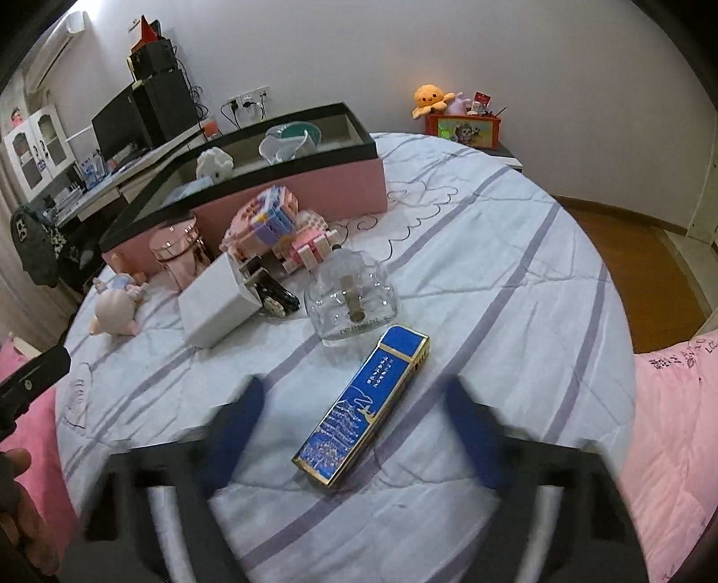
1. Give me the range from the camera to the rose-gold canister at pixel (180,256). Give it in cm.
16.8 cm
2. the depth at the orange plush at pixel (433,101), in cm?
89.1 cm
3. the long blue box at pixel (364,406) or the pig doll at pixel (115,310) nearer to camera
the long blue box
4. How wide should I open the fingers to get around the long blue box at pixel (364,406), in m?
0.021 m
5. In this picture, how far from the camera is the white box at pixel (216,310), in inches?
5.7 in
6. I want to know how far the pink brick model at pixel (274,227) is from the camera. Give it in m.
0.161 m
